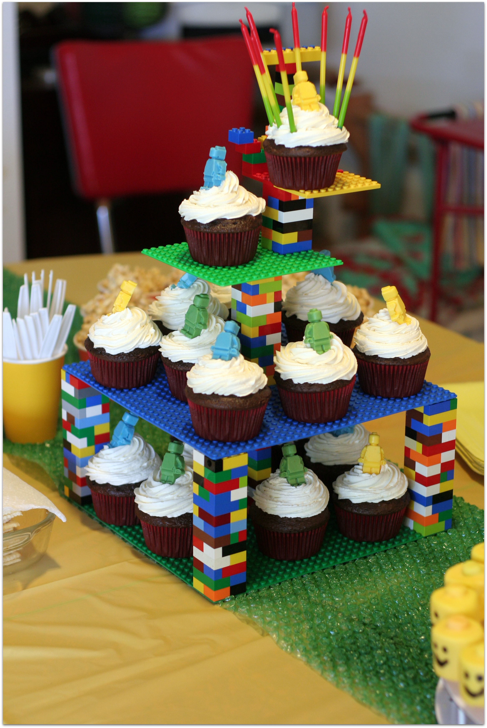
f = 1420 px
<question>How broad is the lego cupcake stand? Use a full sentence.</question>
<answer>The width across the lego cupcake stand works out to 0.34 meters.</answer>
<question>For the chocolate cupcake located at (221,218), is its width over 0.027 meters? Write 1 for yes and 0 for no.</question>
<answer>1</answer>
<question>Distance from the red and yellow birthday candle located at (352,71) to the green lego baseplate located at (263,563)? Use a full sentence.</question>
<answer>As the crow flies, the green lego baseplate located at (263,563) to the red and yellow birthday candle located at (352,71) is 0.43 meters.</answer>
<question>How long is the chocolate cupcake located at (221,218) please? Use a full sentence.</question>
<answer>At its longest, the chocolate cupcake located at (221,218) measures roughly 0.10 meters.</answer>
<question>distance from camera to the red and yellow birthday candle located at (352,71)? Use a full sentence.</question>
<answer>The depth at the red and yellow birthday candle located at (352,71) is 1.21 meters.</answer>
